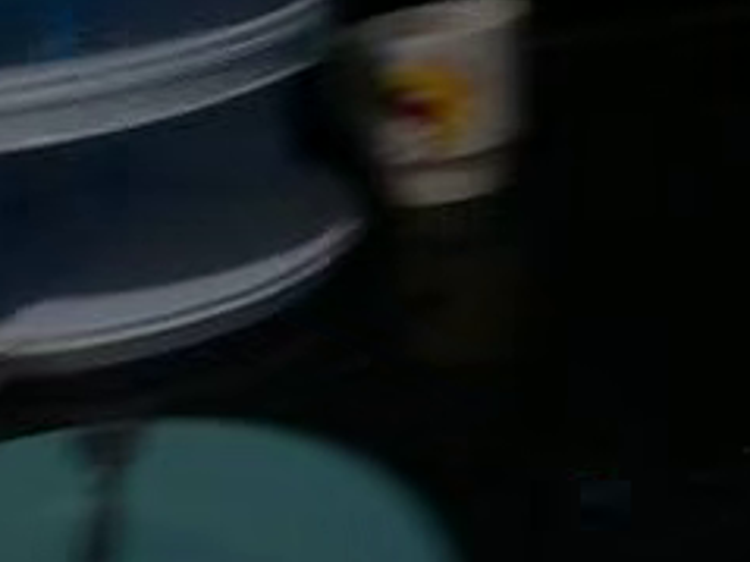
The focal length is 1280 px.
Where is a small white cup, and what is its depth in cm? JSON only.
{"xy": [440, 70], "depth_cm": 58.6}
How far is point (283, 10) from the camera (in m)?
0.509
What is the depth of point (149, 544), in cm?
38.1
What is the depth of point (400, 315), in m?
0.520
